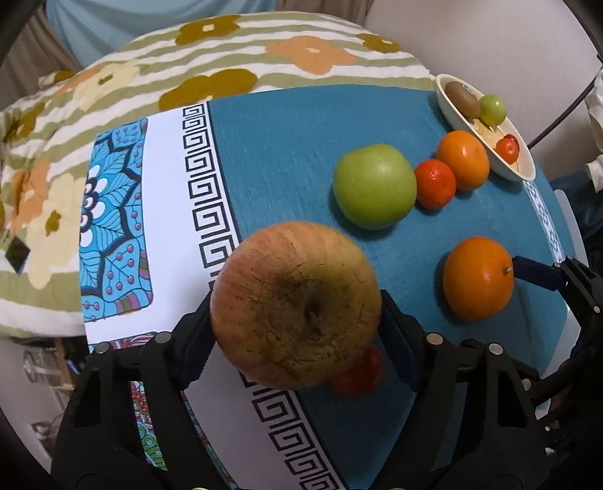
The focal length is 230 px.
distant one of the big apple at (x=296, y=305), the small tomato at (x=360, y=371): small tomato
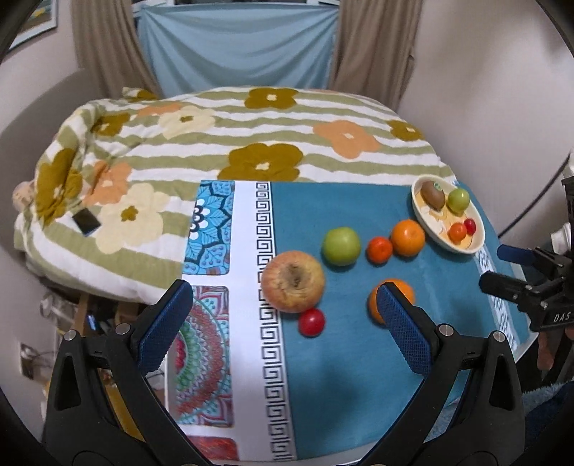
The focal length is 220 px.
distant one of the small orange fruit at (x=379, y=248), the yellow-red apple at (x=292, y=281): small orange fruit
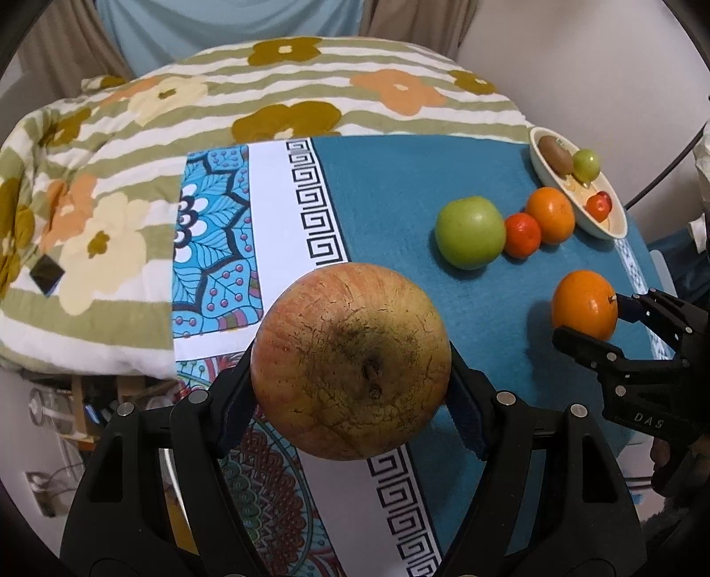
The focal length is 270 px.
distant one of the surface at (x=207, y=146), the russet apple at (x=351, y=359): surface at (x=207, y=146)
